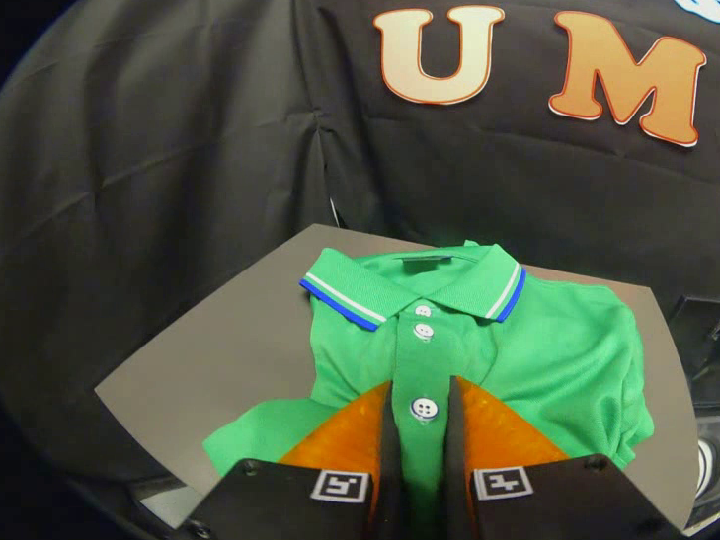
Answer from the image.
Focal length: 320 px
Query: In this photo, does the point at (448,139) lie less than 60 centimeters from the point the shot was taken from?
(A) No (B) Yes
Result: (A)
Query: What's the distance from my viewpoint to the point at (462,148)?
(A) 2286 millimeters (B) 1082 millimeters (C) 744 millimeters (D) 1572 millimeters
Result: (C)
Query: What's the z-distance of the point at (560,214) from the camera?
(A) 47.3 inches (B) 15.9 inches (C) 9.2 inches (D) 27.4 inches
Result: (D)
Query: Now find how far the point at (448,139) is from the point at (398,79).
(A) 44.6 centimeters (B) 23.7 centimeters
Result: (B)
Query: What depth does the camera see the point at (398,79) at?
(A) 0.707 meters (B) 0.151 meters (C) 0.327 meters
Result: (A)
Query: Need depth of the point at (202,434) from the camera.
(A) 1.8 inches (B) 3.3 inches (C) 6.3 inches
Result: (C)
